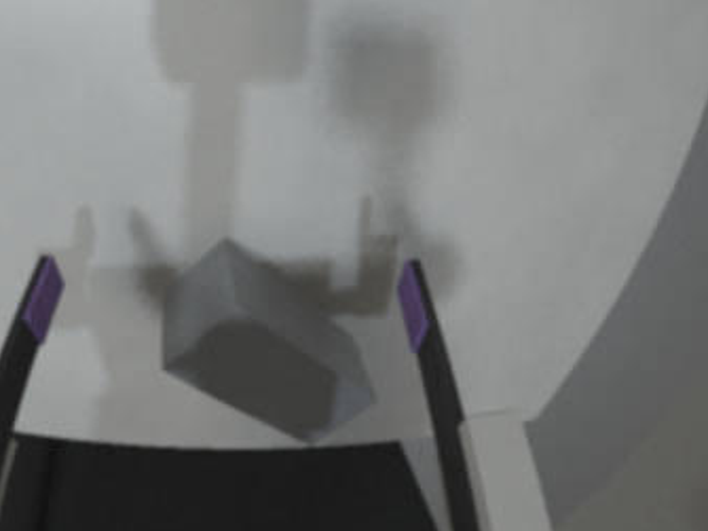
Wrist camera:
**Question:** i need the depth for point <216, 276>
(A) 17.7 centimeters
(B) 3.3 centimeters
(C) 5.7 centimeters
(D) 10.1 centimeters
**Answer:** (A) 17.7 centimeters

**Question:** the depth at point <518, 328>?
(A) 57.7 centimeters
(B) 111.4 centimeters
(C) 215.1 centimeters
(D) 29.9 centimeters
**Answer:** (D) 29.9 centimeters

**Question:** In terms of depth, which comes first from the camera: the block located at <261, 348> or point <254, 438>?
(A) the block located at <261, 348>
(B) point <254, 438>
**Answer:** (A) the block located at <261, 348>

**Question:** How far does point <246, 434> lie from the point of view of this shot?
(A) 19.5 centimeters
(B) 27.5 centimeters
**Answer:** (B) 27.5 centimeters

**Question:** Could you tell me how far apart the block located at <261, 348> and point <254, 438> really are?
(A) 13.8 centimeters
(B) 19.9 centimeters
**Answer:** (A) 13.8 centimeters

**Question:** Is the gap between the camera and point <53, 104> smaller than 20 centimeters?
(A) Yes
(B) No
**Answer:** (A) Yes

